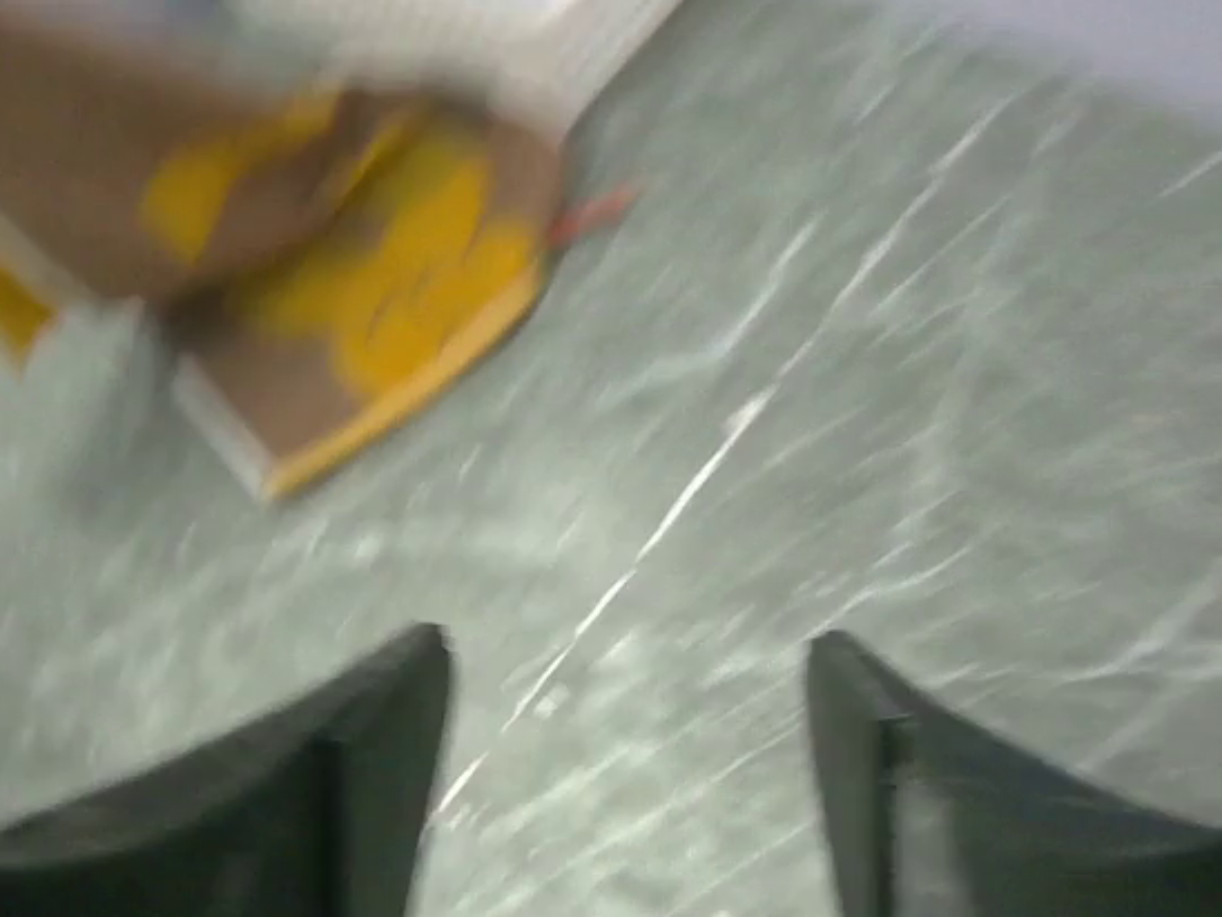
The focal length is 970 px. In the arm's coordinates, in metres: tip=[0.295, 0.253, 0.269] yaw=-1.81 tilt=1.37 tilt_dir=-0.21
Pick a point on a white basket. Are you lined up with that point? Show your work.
White basket: at (538, 54)
Spot straight below the gripper: (747, 897)
Error right in the image ≈ -0.089 m
Error up in the image ≈ 0.407 m
Image right, in the arm's axes = (cos(yaw), sin(yaw)) = (cos(-1.81), sin(-1.81)) = (-0.237, -0.972)
Image up, in the arm's axes = (-sin(yaw), cos(yaw)) = (0.972, -0.237)
Move = error right × image right + error up × image up = -0.089 × (-0.237, -0.972) + 0.407 × (0.972, -0.237) = (0.417, -0.010) m
New position = tip + move = (0.295, 0.253) + (0.417, -0.010) = (0.712, 0.243) m
Distance to move = √(0.417² + (-0.010)²) = 0.417 m
Lined up (within 0.02 m)? 0.417 ≥ 0.02, so no
